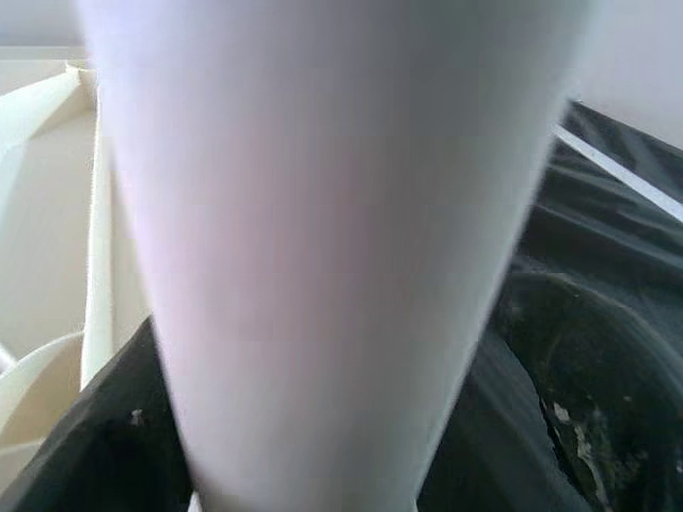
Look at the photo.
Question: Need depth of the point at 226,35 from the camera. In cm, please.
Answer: 4 centimetres.

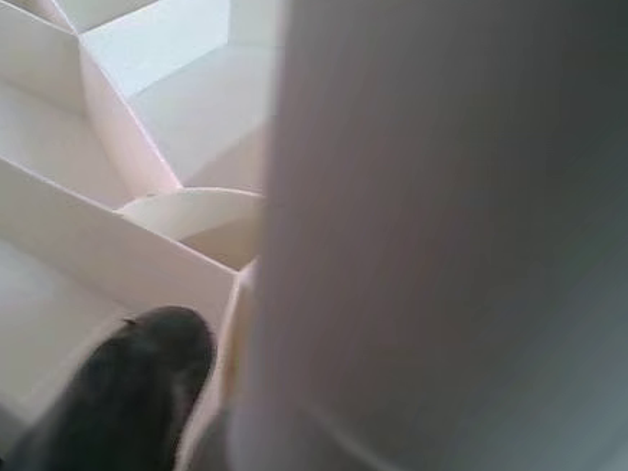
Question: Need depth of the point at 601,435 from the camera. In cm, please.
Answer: 6 centimetres.

